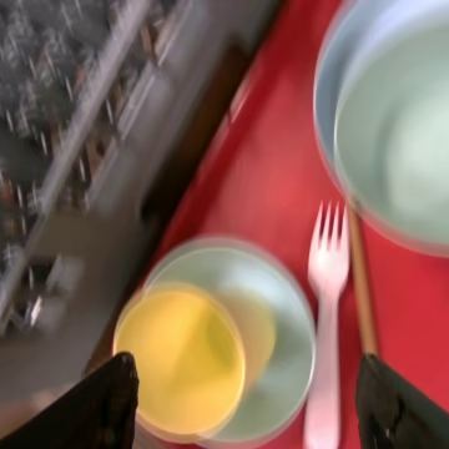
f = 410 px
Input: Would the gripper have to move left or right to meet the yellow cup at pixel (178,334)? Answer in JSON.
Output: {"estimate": "left"}
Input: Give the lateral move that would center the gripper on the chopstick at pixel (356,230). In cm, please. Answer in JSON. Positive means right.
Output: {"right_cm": 6.8}
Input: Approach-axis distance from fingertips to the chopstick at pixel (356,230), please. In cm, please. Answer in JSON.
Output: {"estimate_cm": 15.7}
